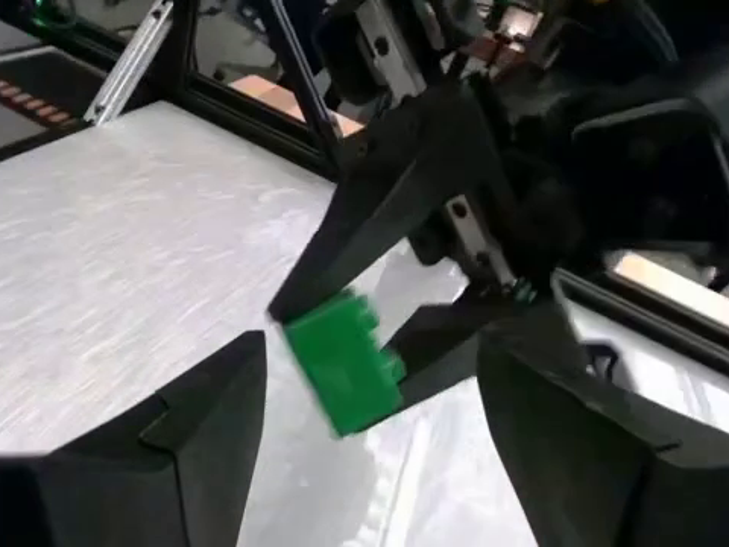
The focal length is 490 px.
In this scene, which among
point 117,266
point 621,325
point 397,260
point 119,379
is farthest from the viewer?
point 621,325

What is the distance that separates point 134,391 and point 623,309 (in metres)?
0.506

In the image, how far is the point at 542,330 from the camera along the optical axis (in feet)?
0.531

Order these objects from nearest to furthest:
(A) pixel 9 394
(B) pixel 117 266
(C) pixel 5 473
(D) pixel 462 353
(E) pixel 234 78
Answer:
(C) pixel 5 473, (D) pixel 462 353, (A) pixel 9 394, (B) pixel 117 266, (E) pixel 234 78

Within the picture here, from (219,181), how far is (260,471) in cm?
31.1

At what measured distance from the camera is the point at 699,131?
0.463 ft

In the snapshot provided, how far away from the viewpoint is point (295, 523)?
26.2 cm

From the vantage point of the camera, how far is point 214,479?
0.236 feet

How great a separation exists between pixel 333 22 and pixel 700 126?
0.375 ft

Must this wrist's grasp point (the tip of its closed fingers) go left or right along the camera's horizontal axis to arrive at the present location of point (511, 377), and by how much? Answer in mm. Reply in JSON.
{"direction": "right", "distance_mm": 26}

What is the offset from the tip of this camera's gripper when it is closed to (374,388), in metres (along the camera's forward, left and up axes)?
(0.018, -0.002, -0.011)

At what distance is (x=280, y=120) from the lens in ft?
2.010

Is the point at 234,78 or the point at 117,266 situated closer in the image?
the point at 117,266

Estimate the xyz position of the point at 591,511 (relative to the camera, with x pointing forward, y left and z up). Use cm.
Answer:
(7.0, -3.1, -3.3)

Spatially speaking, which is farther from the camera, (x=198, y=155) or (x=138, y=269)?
(x=198, y=155)

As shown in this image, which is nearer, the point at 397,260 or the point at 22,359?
the point at 22,359

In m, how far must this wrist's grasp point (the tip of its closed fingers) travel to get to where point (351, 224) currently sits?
0.042

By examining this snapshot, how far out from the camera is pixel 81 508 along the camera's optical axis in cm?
3.9

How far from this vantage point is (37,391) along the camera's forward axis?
0.853 ft

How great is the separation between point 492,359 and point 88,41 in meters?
0.699

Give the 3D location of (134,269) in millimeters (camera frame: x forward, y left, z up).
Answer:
(358, 174, 3)

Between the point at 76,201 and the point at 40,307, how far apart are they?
4.90 inches

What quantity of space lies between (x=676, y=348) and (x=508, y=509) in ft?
1.138

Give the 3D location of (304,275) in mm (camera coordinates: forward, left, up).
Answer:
(129, 16, -1)

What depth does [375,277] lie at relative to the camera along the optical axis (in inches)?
18.31

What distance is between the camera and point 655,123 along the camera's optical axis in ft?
0.482

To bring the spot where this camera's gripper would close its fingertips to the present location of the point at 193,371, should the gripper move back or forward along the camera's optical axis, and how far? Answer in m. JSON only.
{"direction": "back", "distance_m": 0.027}
